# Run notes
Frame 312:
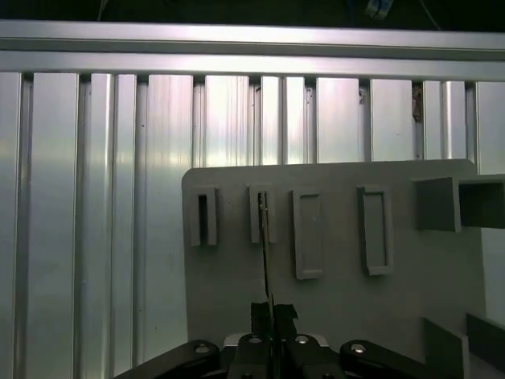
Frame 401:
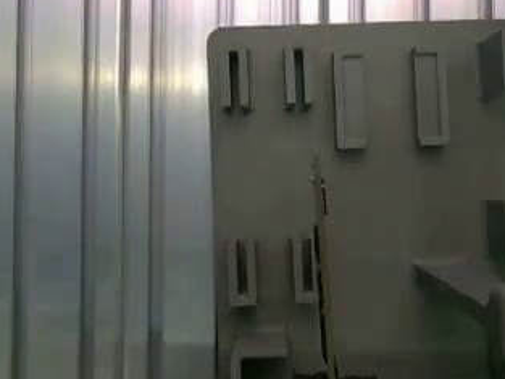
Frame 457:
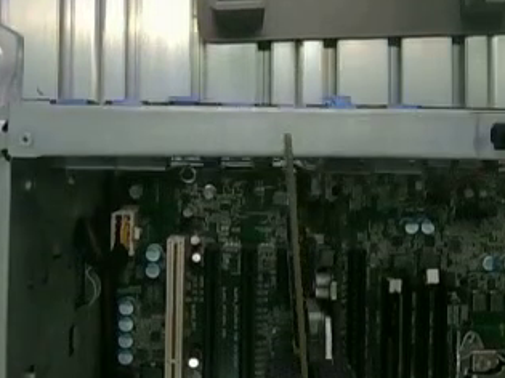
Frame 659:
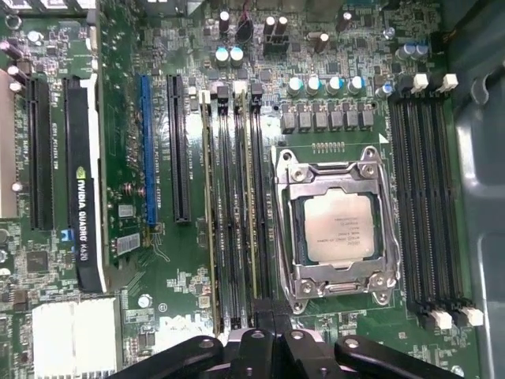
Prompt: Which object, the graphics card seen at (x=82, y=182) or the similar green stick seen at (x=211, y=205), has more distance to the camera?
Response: similar green stick

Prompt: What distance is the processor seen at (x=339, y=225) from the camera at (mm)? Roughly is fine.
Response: 194

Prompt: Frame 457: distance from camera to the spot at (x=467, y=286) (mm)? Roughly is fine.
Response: 367

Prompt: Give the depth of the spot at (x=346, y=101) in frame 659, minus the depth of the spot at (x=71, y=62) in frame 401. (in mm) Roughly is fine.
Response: -178

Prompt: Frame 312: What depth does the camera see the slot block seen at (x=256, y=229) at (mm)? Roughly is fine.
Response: 208

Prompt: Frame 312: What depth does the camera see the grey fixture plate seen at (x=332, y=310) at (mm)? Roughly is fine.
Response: 214

